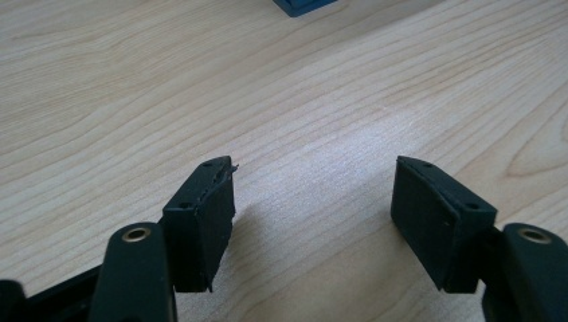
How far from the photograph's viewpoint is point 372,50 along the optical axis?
0.153m

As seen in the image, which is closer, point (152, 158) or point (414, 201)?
point (414, 201)

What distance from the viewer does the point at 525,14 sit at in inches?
6.28

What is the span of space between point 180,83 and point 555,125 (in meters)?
0.172

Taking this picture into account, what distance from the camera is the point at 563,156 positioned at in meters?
0.114

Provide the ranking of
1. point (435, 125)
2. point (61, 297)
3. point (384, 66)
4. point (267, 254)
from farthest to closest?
point (384, 66) > point (435, 125) > point (267, 254) > point (61, 297)

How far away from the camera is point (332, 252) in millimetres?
101

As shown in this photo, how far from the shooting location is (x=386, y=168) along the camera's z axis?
0.384 ft

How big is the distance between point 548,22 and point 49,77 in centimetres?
27.4

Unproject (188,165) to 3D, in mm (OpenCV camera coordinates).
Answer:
(-41, 2, 124)

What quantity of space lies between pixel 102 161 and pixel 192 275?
0.284 ft

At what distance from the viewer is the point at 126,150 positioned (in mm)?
130

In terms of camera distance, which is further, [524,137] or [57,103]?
[57,103]

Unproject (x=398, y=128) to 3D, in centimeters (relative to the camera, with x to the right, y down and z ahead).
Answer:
(5.0, -1.4, 12.7)

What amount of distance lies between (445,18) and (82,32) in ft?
0.714

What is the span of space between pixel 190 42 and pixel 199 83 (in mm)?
36

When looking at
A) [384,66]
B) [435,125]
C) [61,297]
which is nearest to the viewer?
[61,297]

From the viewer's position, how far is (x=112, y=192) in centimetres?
12.0

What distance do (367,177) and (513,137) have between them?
0.213ft

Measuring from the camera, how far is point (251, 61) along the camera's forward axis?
0.510ft

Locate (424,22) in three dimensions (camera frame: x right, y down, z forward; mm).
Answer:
(79, -78, 162)

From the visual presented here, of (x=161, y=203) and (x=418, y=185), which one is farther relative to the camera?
(x=161, y=203)

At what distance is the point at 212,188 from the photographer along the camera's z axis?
3.04 inches
